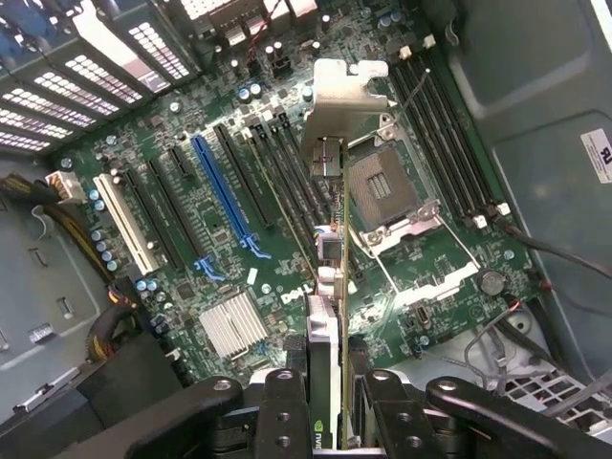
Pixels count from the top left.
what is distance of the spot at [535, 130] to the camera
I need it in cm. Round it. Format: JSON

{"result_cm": 24}

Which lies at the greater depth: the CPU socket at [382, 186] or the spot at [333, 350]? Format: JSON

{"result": "CPU socket at [382, 186]"}

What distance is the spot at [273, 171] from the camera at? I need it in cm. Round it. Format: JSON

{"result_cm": 31}

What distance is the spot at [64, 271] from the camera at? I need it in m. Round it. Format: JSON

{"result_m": 0.27}

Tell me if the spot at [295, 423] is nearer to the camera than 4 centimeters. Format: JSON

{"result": false}

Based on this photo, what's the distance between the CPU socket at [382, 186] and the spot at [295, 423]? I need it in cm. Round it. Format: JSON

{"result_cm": 25}

